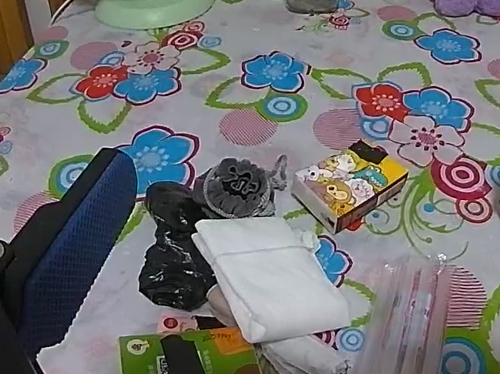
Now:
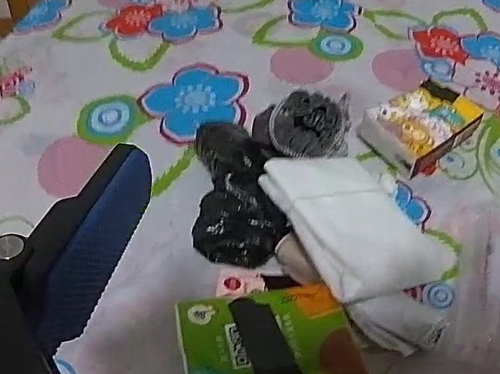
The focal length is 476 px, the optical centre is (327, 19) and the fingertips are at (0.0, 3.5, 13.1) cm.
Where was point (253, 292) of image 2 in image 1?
[186, 330]
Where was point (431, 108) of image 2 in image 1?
[357, 170]
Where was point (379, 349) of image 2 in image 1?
out of view
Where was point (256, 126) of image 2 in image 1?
[196, 188]
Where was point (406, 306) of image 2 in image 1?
[312, 348]
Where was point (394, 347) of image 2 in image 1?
out of view
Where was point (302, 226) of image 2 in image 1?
[222, 278]
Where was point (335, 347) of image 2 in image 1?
out of view
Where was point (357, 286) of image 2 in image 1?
[262, 331]
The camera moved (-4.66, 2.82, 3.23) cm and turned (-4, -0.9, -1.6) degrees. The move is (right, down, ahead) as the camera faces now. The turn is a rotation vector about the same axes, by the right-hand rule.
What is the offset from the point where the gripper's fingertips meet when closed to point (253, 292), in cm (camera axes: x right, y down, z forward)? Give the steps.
Same point in image 1: (186, 330)
Lens distortion: too large to triangulate
Estimated depth ≈ 21.0 cm
Right of the camera ≈ -3.7 cm
Down from the camera ≈ 13.8 cm
Offset = (right, down, depth) - fingertips = (-3.7, 13.8, 21.0) - (0.0, 3.5, 13.1) = (-3.7, 10.3, 7.9) cm
Between the fingers? no
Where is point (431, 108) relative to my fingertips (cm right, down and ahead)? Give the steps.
Same point in image 1: (357, 170)
Lens distortion: small
Without the rotation = (357, 170) rotated by (4, 0.9, 1.6) degrees = (360, 135)
Disparity in x = 360 - 431 = -71 px
Pixels from centre = 360 - 327 = 33 px
Depth = (focal length · move right - pixels from centre · move ahead) / disparity = (476 · (-4.66) - 33 · 3.23) / (-71) = (-2218.16 - 106.59) / (-71) = -2324.75 / (-71) = 32.7 cm
Right of the camera ≈ 7.4 cm
Down from the camera ≈ 6.4 cm
Offset = (right, down, depth) - fingertips = (7.4, 6.4, 32.7) - (0.0, 3.5, 13.1) = (7.4, 2.9, 19.6) cm
Between the fingers? no
